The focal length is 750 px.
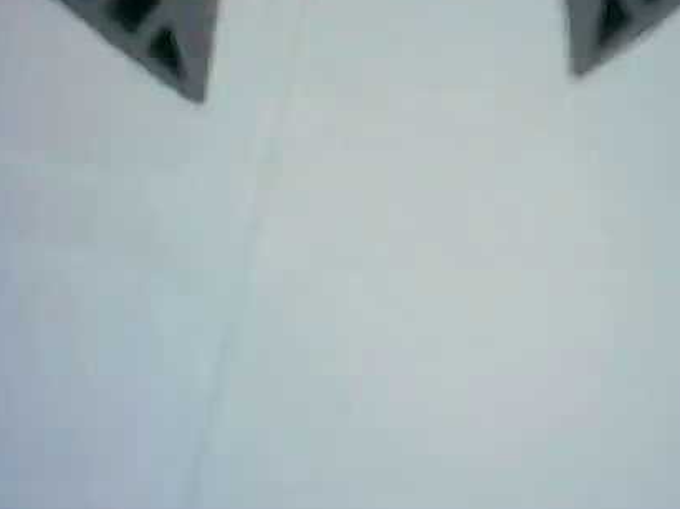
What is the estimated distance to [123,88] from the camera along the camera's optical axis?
0.286 m

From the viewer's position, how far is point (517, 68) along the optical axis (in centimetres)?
31.9

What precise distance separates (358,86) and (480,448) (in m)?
0.149

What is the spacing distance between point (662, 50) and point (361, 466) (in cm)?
21.7

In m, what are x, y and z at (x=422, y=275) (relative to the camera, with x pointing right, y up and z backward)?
(0.032, -0.008, -0.298)

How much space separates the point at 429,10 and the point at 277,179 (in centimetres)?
9.4

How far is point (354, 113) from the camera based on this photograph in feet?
1.023

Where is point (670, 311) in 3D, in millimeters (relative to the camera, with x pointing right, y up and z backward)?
(125, -21, -297)

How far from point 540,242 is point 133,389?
6.58 inches

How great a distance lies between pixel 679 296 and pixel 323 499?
155mm

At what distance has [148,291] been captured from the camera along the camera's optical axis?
0.291 meters

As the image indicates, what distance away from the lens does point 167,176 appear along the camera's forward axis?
0.300 meters

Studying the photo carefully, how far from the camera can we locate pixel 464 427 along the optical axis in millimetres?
281

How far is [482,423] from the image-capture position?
0.281m

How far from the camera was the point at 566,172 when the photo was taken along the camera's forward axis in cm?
31.4

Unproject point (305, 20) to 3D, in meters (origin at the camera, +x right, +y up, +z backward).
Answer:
(-0.014, 0.096, -0.304)

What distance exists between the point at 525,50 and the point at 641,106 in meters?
0.054

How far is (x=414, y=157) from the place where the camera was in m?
0.312
